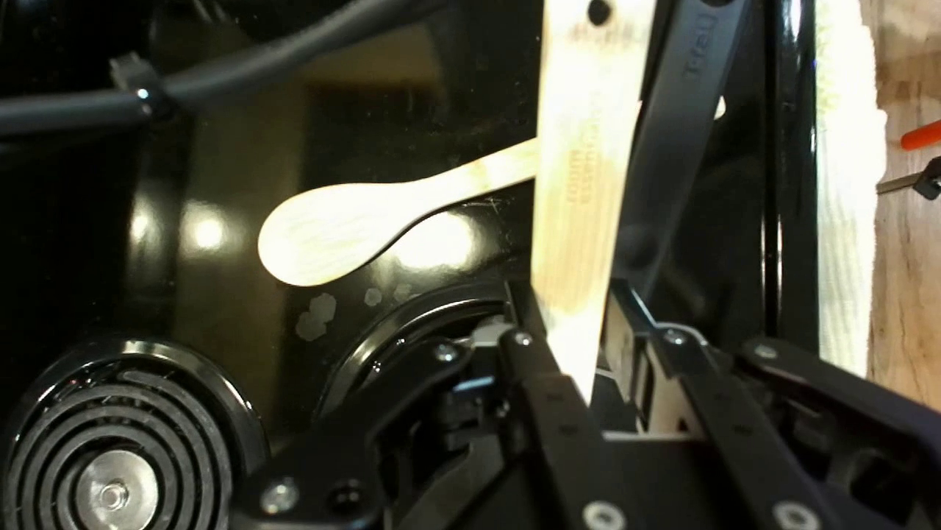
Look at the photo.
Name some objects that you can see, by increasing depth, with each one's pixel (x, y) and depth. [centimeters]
1. electric stove burner: [453, 312]; 32.9 cm
2. electric stove burner: [123, 435]; 33.5 cm
3. wooden spoon: [317, 236]; 33.7 cm
4. white towel: [851, 146]; 37.3 cm

